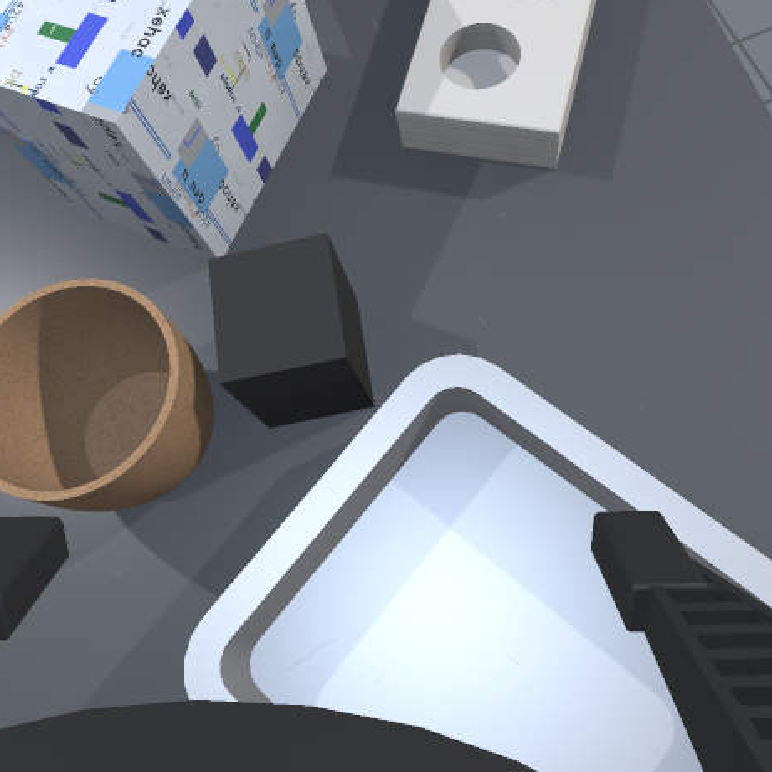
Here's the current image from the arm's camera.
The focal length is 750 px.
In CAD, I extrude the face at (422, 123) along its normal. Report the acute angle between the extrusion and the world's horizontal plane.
1 deg

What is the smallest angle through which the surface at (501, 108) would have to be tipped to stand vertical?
90 deg

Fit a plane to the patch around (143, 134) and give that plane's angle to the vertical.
0 deg

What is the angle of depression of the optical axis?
69 deg

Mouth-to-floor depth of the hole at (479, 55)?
1 centimetre

